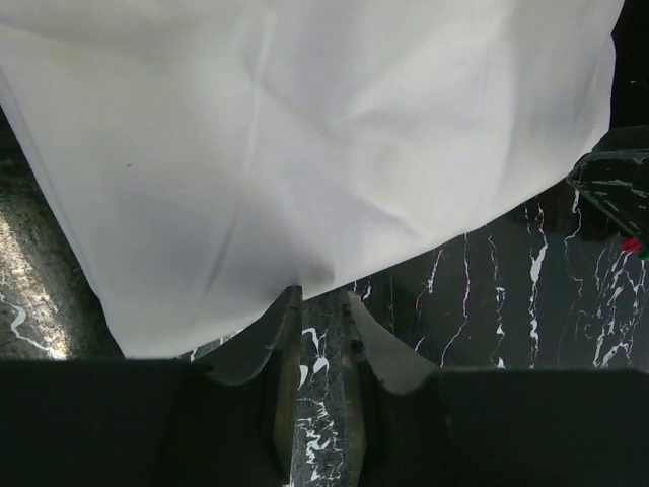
Prompt: Tell me how much farther the gripper must advance to line up with the white cloth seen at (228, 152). In cm, please.
Response: Close to 3.1cm.

Prompt: Lateral shift needed to align the end effector with the white cloth, in cm?
Response: For the white cloth: 3.2cm left.

